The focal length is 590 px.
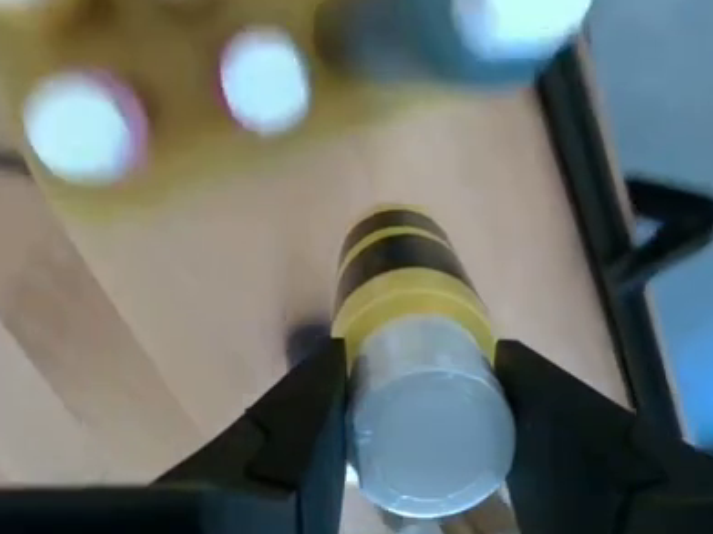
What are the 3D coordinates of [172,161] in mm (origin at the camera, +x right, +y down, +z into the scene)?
(-86, -49, 279)

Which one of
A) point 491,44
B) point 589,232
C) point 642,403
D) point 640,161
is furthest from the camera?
point 640,161

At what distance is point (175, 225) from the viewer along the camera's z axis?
0.288 metres

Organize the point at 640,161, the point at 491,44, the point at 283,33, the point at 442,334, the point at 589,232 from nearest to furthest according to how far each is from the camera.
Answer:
the point at 442,334, the point at 491,44, the point at 283,33, the point at 589,232, the point at 640,161

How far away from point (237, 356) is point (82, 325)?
0.077 metres

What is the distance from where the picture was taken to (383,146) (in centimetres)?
30.0

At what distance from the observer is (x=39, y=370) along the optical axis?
294 millimetres

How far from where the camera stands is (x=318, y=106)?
0.938 ft

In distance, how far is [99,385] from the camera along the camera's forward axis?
0.303m

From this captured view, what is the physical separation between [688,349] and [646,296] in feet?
4.555

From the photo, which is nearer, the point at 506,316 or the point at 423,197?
the point at 423,197

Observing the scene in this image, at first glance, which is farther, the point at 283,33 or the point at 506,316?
the point at 506,316

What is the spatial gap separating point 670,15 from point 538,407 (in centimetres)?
144.1

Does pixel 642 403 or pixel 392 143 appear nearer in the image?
pixel 392 143

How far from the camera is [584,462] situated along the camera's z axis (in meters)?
0.067

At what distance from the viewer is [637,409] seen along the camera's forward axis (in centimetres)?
38.5

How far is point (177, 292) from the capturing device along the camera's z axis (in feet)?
0.979

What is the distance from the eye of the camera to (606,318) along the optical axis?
0.365 m

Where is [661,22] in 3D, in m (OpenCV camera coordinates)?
(0.651, -0.522, 1.241)

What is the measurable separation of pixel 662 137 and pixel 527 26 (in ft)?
4.518

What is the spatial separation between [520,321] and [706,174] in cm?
128.9

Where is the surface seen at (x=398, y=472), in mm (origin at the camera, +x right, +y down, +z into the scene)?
(6, 31, 90)

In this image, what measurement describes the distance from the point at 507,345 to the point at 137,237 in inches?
8.96
